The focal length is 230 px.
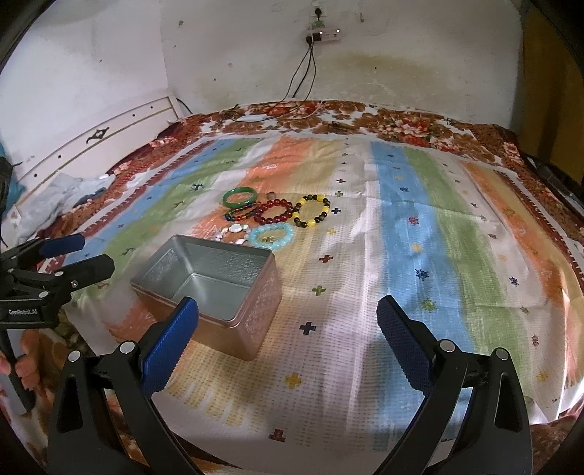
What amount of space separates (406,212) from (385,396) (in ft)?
1.037

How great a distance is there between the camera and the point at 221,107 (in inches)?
43.96

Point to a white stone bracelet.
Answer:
(234, 231)

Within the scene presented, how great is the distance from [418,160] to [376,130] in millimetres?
285

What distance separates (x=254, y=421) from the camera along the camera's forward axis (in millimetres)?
142

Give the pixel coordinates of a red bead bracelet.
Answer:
(275, 211)

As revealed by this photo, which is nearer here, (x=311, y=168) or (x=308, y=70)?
(x=311, y=168)

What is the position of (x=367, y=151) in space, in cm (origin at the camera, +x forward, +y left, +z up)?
(61.2, -22.9, 26.4)

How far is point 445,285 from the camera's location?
0.245 meters

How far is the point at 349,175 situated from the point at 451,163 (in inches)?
16.34

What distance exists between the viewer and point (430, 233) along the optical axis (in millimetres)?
328

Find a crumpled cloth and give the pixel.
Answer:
(62,197)

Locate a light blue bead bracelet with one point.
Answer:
(271, 236)

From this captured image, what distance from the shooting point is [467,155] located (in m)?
0.638

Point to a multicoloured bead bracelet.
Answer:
(239,213)

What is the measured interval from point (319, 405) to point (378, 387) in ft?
0.185

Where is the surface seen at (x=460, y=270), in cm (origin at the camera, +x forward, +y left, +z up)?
(26.0, -24.9, -4.6)

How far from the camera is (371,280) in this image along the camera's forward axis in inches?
10.35

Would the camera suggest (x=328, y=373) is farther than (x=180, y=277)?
No

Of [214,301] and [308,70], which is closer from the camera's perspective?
[214,301]

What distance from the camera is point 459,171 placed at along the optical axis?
52.1 cm

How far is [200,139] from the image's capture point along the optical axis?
86.2 centimetres
